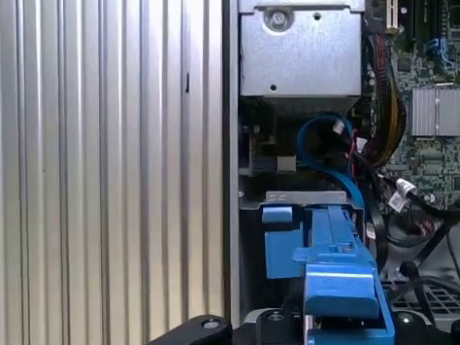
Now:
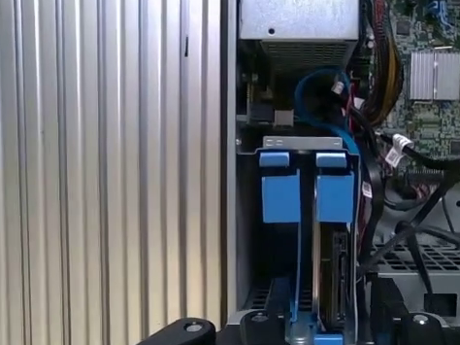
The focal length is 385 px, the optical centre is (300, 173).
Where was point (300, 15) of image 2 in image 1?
[302, 71]
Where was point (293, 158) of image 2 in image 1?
[296, 211]
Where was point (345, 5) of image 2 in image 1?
[348, 61]
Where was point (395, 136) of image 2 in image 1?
[399, 181]
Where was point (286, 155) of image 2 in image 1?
[289, 210]
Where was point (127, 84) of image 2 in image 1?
[128, 122]
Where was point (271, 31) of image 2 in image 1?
[273, 88]
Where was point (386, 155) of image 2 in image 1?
[390, 198]
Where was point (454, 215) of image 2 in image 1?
[459, 251]
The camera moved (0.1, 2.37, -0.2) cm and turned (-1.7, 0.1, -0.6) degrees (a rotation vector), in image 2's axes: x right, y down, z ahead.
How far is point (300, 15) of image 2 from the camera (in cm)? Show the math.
Same point in image 1: (302, 71)
Lens distortion: small
Corrected for the turn = (302, 71) rotated by (1.7, -0.1, 0.6) degrees = (302, 59)
Disparity in y = 59 - 15 = 44 px
Pixels from centre = 59 - 173 = -114 px
Depth = (focal length * move down - pixels from centre * move ahead) / disparity = (385 * 2.37 - (-114) * (-0.2)) / 44 = (912.45 - 22.8) / 44 = 889.65 / 44 = 20.2 cm
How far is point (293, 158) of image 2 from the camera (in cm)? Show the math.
Same point in image 1: (296, 211)
Lens distortion: small
Corrected for the turn = (296, 211) rotated by (1.7, -0.1, 0.6) degrees = (295, 199)
Disparity in y = 199 - 158 = 41 px
Pixels from centre = 199 - 173 = 26 px
Depth = (focal length * move down - pixels from centre * move ahead) / disparity = (385 * 2.37 - 26 * (-0.2)) / 41 = (912.45 - (-5.2)) / 41 = 917.65 / 41 = 22.4 cm
